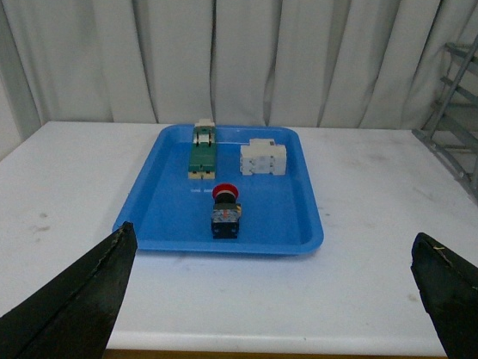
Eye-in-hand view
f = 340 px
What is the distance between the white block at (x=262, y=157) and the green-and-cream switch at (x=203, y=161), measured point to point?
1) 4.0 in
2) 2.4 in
1
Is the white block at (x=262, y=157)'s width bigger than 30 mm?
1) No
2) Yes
2
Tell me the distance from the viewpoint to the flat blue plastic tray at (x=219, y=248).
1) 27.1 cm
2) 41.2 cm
2
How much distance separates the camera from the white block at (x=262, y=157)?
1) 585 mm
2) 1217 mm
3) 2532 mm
1
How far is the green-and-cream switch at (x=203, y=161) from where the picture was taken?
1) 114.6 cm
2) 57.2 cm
2
